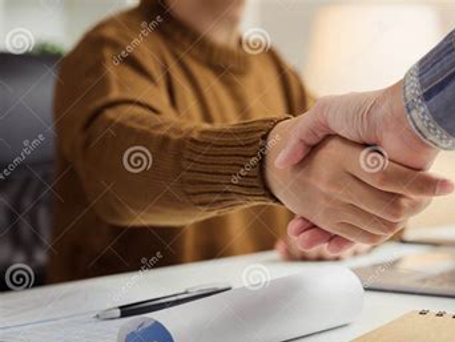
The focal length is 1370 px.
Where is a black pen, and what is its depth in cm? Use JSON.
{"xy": [161, 302], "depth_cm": 127.4}
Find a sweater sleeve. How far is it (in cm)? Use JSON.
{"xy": [151, 141], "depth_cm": 157.0}
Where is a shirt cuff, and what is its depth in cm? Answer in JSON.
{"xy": [449, 101], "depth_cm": 114.4}
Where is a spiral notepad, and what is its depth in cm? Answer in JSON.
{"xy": [431, 341], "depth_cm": 105.6}
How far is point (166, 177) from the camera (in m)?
1.56
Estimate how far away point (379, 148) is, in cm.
124.4
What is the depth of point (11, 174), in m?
2.00
